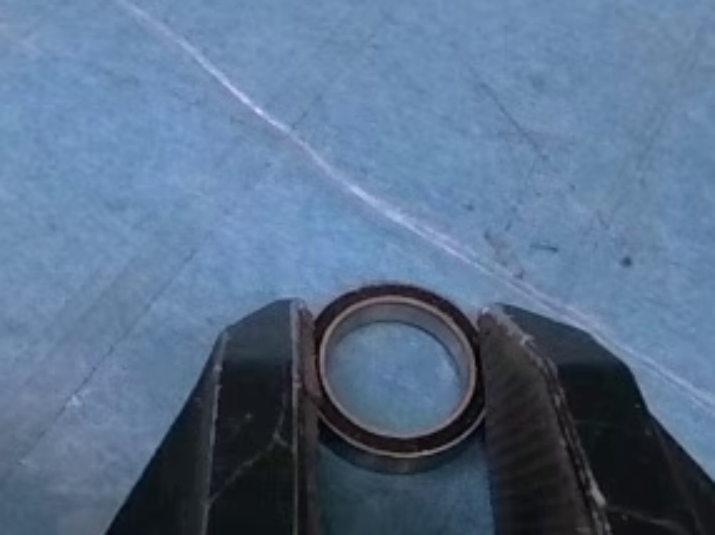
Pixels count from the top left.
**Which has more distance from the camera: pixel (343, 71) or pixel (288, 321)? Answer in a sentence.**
My answer is pixel (343, 71).

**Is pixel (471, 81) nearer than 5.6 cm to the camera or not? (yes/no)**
no

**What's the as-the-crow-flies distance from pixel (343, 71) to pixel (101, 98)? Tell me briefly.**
roughly 3.2 cm

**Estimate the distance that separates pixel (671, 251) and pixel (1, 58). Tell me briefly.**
8.8 cm

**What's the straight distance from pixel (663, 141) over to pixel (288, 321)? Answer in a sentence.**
It comes to 6.3 cm.

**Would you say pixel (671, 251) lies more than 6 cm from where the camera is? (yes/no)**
yes

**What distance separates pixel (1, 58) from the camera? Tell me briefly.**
Estimated at 12.5 cm.

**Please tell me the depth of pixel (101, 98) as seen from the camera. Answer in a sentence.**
It's roughly 12.3 cm from the lens.

